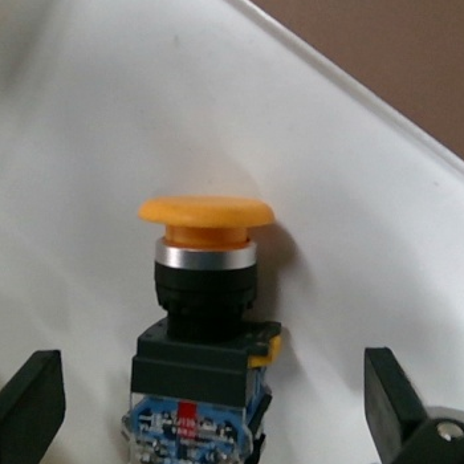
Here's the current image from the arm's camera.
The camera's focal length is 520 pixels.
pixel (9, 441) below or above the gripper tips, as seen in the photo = below
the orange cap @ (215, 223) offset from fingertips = right 0.2 centimeters; up 4.8 centimeters; back 1.7 centimeters
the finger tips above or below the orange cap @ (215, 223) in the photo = below
